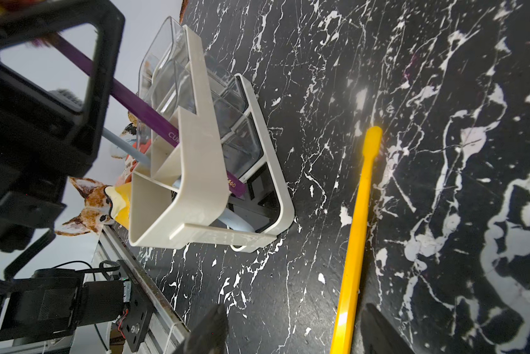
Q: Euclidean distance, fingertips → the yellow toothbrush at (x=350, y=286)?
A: 7.3 centimeters
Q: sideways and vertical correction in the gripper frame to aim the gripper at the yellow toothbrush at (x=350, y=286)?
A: 4.0 centimeters right, 3.8 centimeters down
